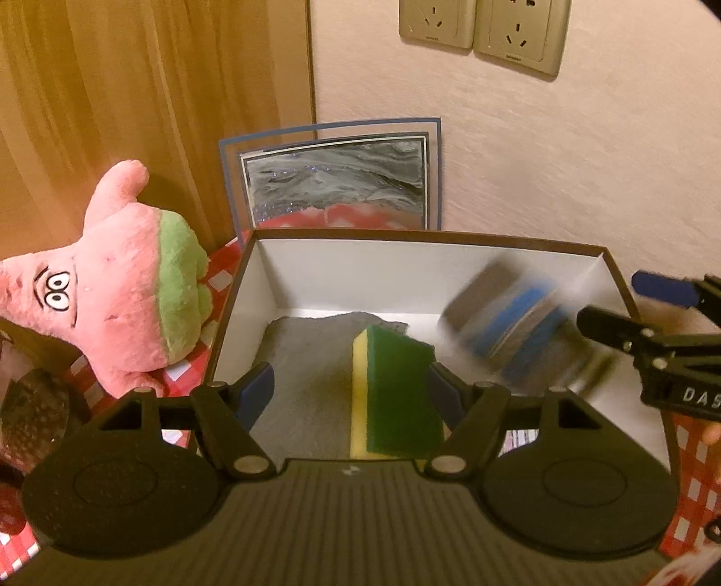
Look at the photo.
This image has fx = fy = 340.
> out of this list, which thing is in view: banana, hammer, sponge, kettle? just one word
sponge
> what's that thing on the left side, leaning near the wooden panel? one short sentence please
it's a pink plush starfish toy with a smiling face and green shorts.
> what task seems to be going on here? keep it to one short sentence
a gripper seems to be moving a striped item into or out of a white box.
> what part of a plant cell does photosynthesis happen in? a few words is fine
in the chloroplasts
> What distance separates the box at (x=450, y=240) from the camera?
Depth: 27 centimetres.
